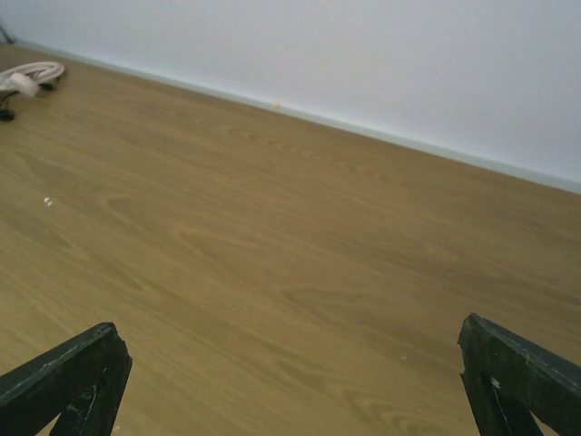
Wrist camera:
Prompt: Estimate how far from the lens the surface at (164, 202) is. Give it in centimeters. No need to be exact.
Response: 41

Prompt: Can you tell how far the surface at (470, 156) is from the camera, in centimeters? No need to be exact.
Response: 43

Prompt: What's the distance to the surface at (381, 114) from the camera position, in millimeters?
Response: 456

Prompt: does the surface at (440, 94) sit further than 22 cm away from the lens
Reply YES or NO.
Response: YES

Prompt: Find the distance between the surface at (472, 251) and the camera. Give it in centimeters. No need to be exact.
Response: 34

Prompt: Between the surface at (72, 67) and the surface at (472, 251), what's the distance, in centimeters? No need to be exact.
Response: 71

